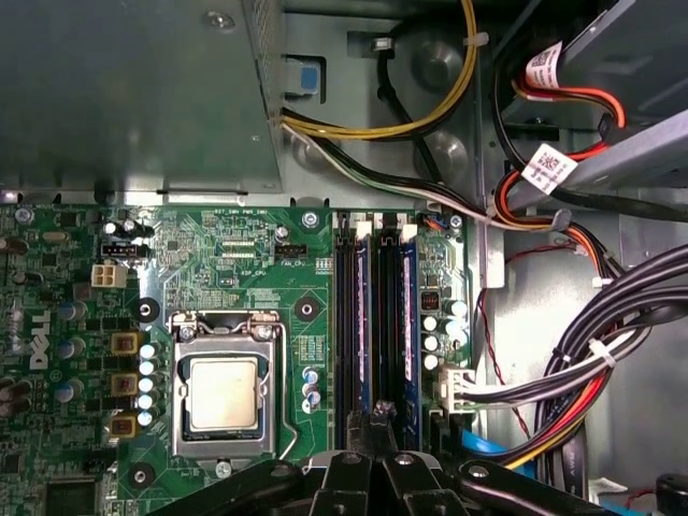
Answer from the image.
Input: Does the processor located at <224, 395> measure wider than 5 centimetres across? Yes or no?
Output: No
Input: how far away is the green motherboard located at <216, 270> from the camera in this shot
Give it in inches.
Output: About 8.0 inches
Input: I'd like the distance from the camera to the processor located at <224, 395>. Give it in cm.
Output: About 19.3 centimetres
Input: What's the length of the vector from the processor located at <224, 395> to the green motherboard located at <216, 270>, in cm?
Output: About 5.8 centimetres
